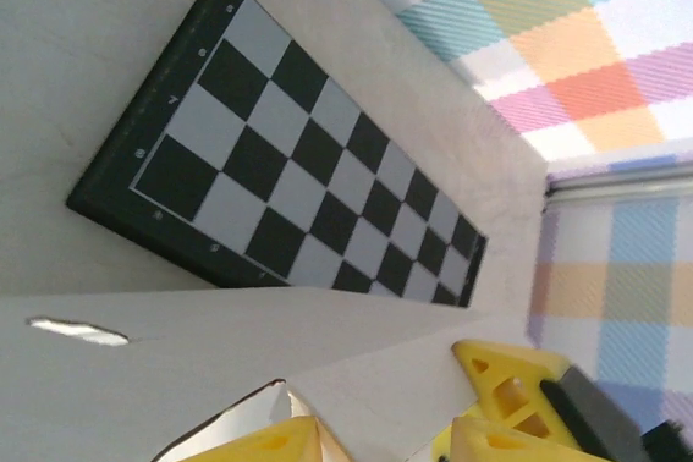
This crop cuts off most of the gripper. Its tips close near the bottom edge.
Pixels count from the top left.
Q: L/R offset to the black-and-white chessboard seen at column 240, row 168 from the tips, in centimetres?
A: Left by 9.7cm.
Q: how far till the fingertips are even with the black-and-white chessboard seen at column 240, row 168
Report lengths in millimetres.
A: Roughly 248mm.
